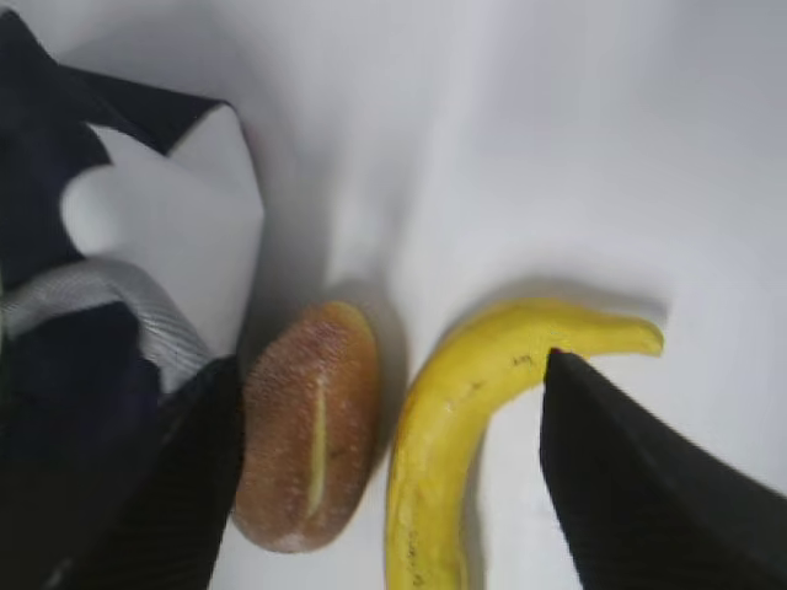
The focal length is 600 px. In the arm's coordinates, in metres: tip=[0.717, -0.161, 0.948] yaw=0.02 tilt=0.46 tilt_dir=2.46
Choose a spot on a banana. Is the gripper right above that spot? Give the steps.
Banana: at (493, 359)
Going straight down, the gripper lands at: (507, 287)
Gap right in the image ≈ 0.001 m
Gap up in the image ≈ -0.023 m
Image right, in the arm's axes = (cos(yaw), sin(yaw)) = (cos(0.02), sin(0.02)) = (1.000, 0.020)
Image up, in the arm's axes = (-sin(yaw), cos(yaw)) = (-0.020, 1.000)
Move = gap right × image right + gap up × image up = 0.001 × (1.000, 0.020) + (-0.023) × (-0.020, 1.000) = (0.001, -0.023) m
Target = tip + move = (0.717, -0.161) + (0.001, -0.023) = (0.718, -0.184) m
Distance to move = √(0.001² + (-0.023)²) = 0.023 m
Lined up (within 0.02 m)? 0.023 ≥ 0.02, so no
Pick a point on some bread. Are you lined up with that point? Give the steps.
Bread: at (312, 386)
Going straight down, the gripper lands at: (507, 287)
Gap right in the image ≈ -0.070 m
Gap up in the image ≈ -0.036 m
Image right, in the arm's axes = (cos(yaw), sin(yaw)) = (cos(0.02), sin(0.02)) = (1.000, 0.020)
Image up, in the arm's axes = (-sin(yaw), cos(yaw)) = (-0.020, 1.000)
Move = gap right × image right + gap up × image up = -0.070 × (1.000, 0.020) + (-0.036) × (-0.020, 1.000) = (-0.069, -0.037) m
Target = tip + move = (0.717, -0.161) + (-0.069, -0.037) = (0.648, -0.198) m
Distance to move = √((-0.069)² + (-0.037)²) = 0.078 m
Lined up (within 0.02 m)? 0.078 ≥ 0.02, so no
